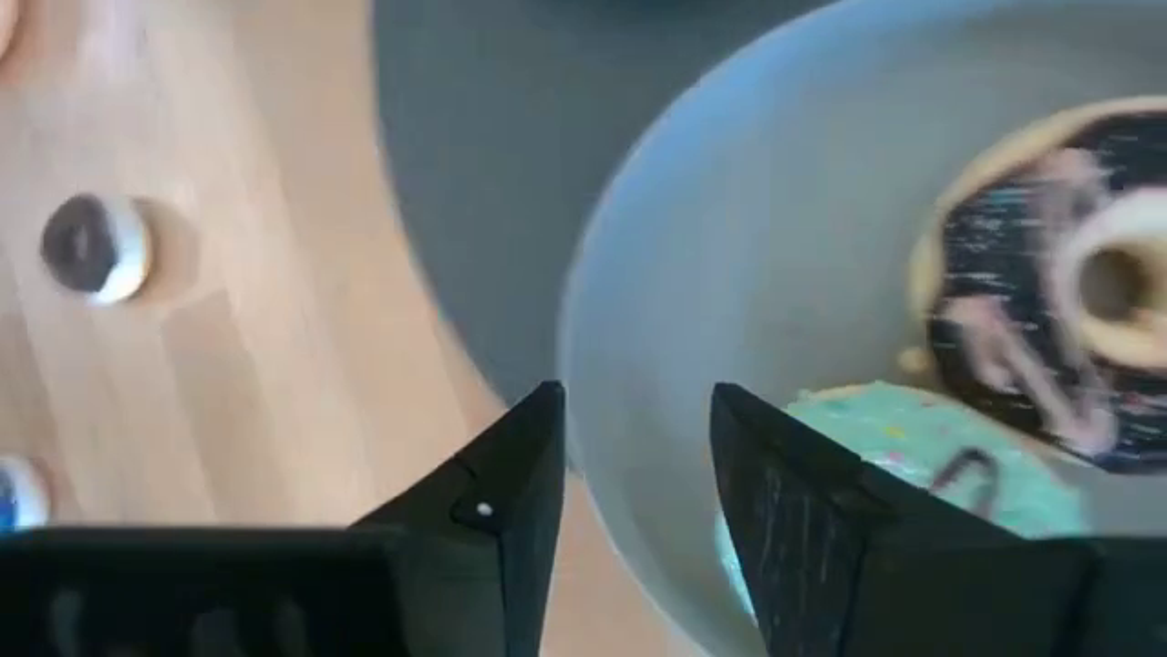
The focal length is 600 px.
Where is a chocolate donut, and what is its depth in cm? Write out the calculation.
Position in the image: (1047, 340)
Opposite edges: (1038, 123), (1038, 437)
Apparent size = 437 - 123 = 314 px
Real size ~ 7.2 cm
Depth = focal length * real size / apparent size = 600 * 7.2 / 314 = 13.8 cm
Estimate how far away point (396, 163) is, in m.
0.226
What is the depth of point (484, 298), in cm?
21.5
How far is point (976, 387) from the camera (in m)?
0.136
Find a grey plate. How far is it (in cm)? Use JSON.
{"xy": [735, 285], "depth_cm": 18.2}
